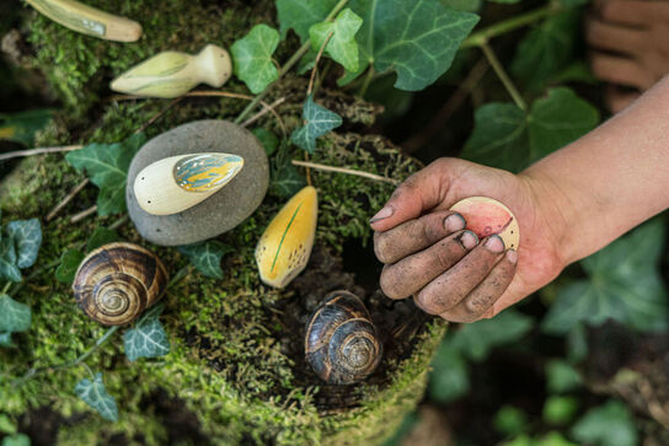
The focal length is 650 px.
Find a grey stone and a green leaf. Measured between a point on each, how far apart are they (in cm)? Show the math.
Grey stone: pixel (215, 204), depth ≈ 26.0 cm
Green leaf: pixel (528, 129), depth ≈ 32.6 cm
Gap across the image ≈ 15.0 cm
Depth gap = 32.6 - 26.0 = 6.6 cm
Distance = √(gap across the image² + depth gap²) = √(15.0² + 6.6²) = 16.4 cm
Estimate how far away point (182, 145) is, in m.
0.262
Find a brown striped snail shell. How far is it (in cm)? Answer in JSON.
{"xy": [118, 283], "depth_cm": 25.2}
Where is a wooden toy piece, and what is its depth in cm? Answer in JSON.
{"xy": [176, 73], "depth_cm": 28.5}
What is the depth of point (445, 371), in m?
0.436
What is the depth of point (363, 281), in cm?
28.1
